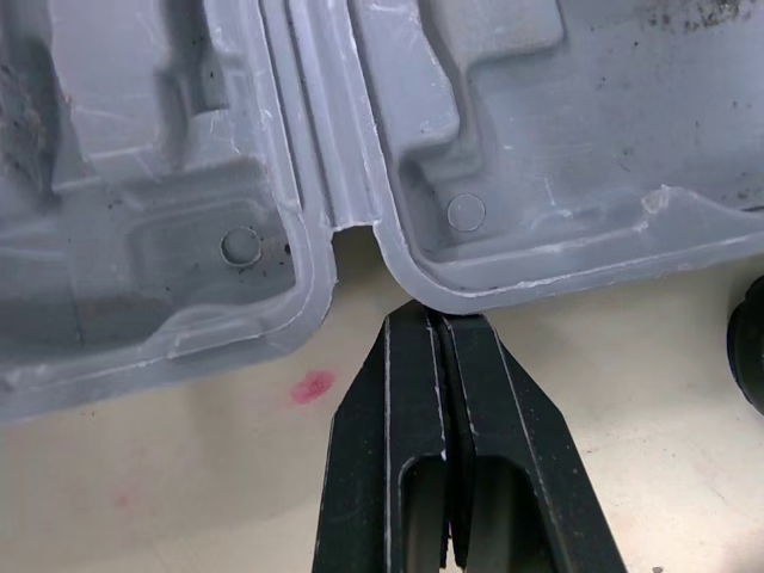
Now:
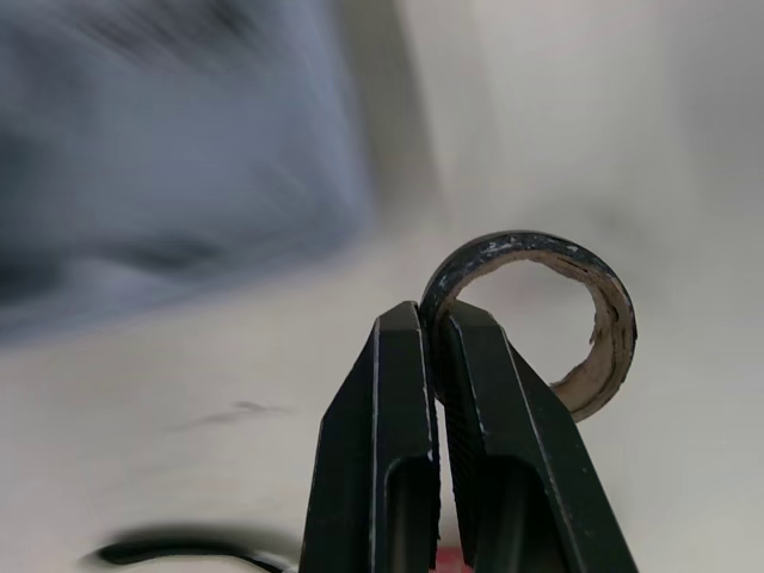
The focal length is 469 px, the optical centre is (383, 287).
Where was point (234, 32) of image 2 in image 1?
out of view
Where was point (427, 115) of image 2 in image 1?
out of view
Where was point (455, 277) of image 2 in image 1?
moved
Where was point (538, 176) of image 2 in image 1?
out of view
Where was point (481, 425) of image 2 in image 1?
on the gripper
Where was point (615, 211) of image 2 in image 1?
out of view
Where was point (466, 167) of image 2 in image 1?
out of view
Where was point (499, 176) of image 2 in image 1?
out of view
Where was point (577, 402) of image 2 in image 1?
on the gripper
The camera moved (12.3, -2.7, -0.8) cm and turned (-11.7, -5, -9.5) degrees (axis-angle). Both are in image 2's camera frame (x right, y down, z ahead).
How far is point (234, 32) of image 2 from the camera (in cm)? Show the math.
Same point in image 1: out of view, so can't triangulate
Depth ≈ 10.0 cm
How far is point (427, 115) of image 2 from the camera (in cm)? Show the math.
Same point in image 1: out of view, so can't triangulate
Depth ≈ 10.6 cm
